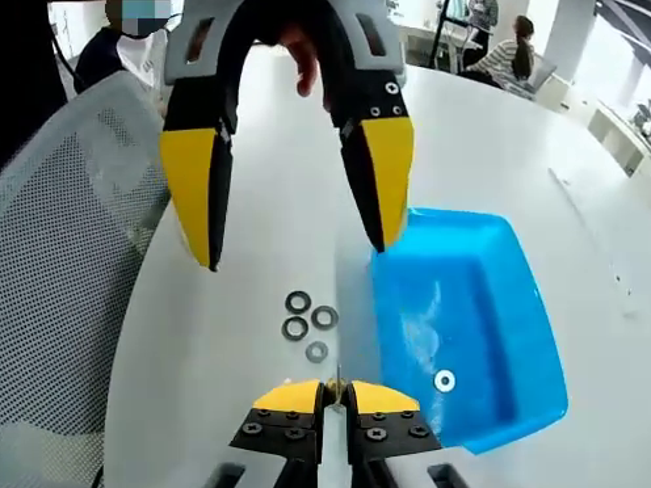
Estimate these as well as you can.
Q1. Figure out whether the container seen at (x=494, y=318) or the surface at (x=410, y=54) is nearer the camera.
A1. The container seen at (x=494, y=318)

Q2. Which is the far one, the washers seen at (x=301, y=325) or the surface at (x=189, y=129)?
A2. The washers seen at (x=301, y=325)

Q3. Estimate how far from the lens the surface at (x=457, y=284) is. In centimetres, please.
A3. About 21.8 centimetres

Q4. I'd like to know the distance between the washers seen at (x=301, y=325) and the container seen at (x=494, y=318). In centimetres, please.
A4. About 15.8 centimetres

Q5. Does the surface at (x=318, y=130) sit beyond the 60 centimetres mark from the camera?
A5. No

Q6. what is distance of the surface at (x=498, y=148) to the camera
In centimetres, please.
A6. About 38.1 centimetres

